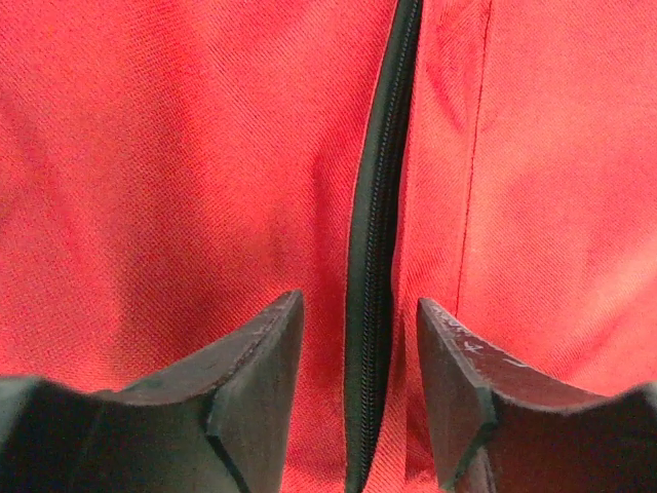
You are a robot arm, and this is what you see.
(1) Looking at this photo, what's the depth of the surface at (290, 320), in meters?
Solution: 0.124 m
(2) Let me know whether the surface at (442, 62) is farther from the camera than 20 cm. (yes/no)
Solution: no
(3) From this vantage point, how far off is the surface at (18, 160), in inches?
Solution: 5.4 in
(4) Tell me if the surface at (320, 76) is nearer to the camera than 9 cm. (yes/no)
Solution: no
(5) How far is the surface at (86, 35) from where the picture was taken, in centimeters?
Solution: 13.6 cm
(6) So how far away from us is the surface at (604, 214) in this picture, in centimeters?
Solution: 17.8 cm
